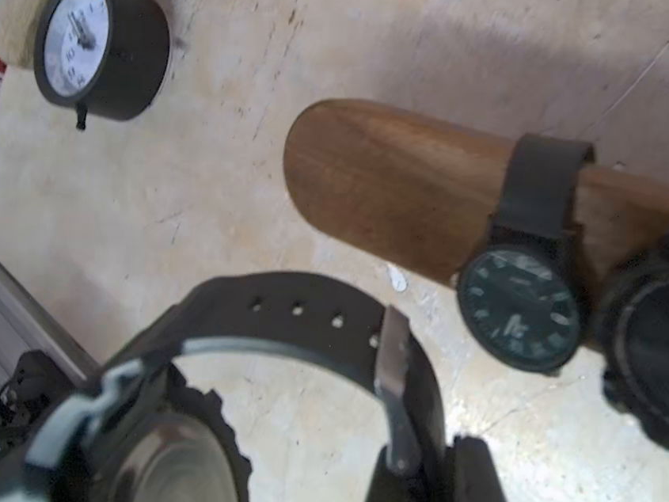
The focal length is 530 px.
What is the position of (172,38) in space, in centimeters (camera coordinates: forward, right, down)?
(38.1, -10.9, -13.9)

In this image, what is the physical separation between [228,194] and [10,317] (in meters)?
0.233

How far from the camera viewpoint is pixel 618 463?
0.702 feet

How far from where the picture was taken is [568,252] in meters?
0.141

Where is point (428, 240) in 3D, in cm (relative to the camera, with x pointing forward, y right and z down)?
(17.4, 3.2, -0.4)

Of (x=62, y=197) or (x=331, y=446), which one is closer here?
(x=331, y=446)

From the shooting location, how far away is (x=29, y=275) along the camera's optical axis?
0.466 meters

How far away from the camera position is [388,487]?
85mm

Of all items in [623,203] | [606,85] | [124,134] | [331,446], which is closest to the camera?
[623,203]

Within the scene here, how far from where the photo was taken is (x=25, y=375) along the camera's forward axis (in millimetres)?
441

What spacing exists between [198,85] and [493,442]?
0.272m

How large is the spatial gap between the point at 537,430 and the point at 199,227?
233 millimetres

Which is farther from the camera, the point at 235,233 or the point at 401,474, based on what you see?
the point at 235,233

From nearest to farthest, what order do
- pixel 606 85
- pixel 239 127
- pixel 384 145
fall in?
1. pixel 384 145
2. pixel 606 85
3. pixel 239 127

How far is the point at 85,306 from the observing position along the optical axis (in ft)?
1.393

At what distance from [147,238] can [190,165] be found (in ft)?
0.190

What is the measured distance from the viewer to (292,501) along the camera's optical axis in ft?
1.025

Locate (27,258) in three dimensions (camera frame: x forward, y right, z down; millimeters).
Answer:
(468, -233, 1)

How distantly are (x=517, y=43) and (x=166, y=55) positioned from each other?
0.248 metres

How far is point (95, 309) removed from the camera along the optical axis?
0.419 m

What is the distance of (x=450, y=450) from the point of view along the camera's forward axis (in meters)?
0.093

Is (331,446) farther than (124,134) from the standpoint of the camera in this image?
No

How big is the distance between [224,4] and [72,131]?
164 mm
